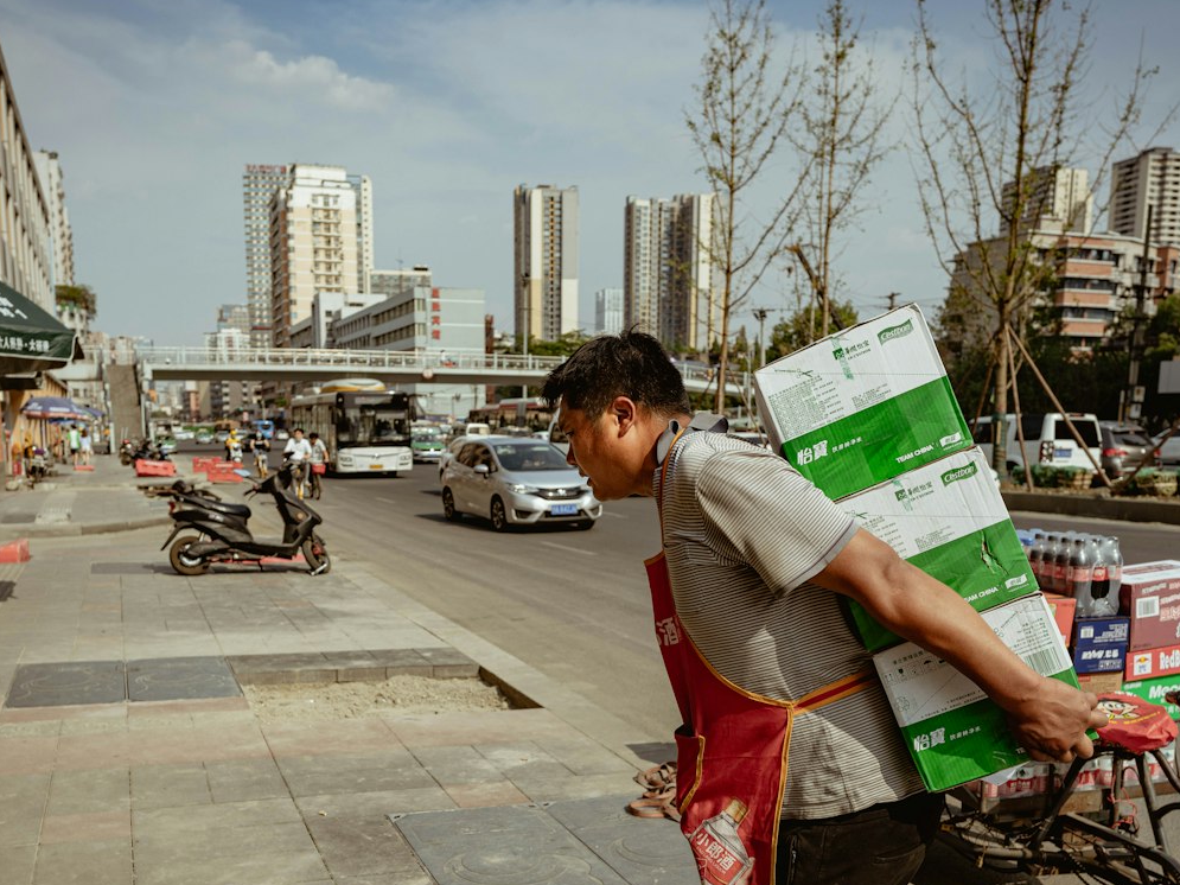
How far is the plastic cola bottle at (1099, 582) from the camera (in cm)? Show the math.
Edges: (1104, 535), (1099, 618)
Actual size ≈ 30.1 cm
Size in the image = √((1104 - 1099)² + (618 - 535)²) = 83 px
Focal length ≈ 1130 px
Depth = focal length · actual size / size in the image = 1130 · 30.1 / 83 = 409.8 cm
